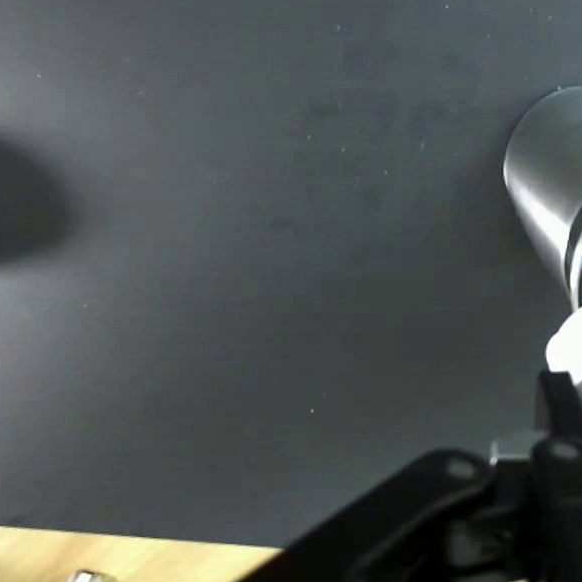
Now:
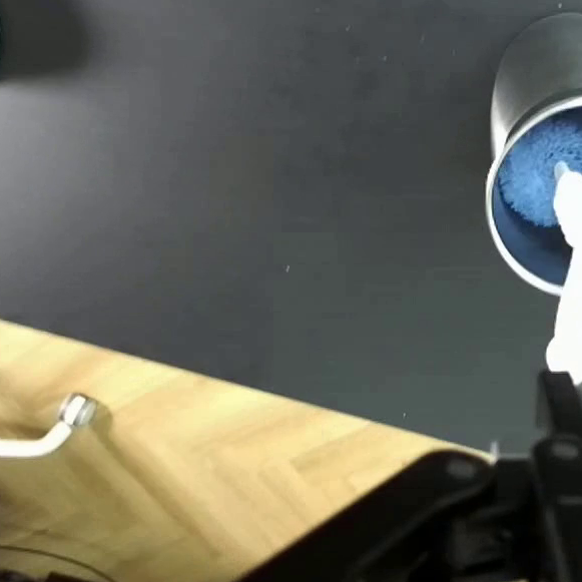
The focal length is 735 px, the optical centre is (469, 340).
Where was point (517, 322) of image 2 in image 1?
hidden
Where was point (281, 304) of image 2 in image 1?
[310, 447]
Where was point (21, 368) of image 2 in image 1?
[18, 552]
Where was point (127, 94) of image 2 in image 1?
[117, 258]
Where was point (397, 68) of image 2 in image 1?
[399, 181]
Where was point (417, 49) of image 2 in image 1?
[418, 158]
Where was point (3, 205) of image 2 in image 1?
out of view
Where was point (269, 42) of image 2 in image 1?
[262, 179]
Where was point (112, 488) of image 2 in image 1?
out of view
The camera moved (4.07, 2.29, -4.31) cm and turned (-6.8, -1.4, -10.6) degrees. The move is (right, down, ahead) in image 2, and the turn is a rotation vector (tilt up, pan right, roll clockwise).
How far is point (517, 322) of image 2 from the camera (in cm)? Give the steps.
Same point in image 1: hidden, so can't triangulate
Estimated depth ≈ 59.9 cm
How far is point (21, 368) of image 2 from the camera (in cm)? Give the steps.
Same point in image 1: (18, 552)
Lens distortion: small
Corrected for the turn = (18, 552) rotated by (6.8, 1.4, 10.6) degrees = (29, 377)
Shift in y = 377 - 368 = 9 px, too small to triangulate
Estimated depth ≈ 156.1 cm
